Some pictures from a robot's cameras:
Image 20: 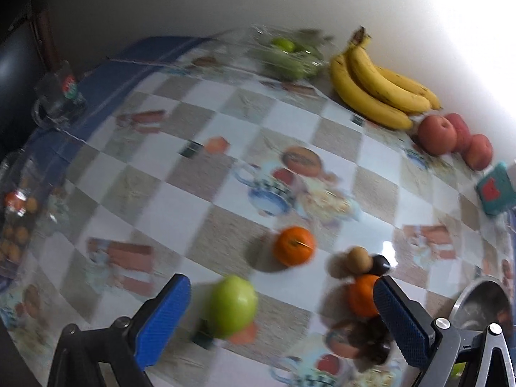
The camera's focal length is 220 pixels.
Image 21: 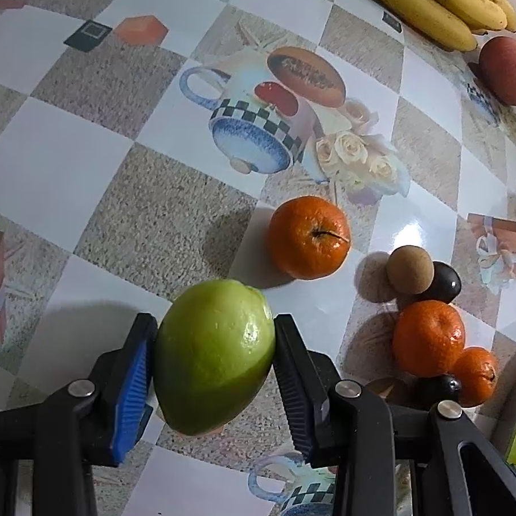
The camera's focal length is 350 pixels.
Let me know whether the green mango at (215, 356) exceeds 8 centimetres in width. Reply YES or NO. NO.
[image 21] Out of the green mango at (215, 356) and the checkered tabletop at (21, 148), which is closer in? The green mango.
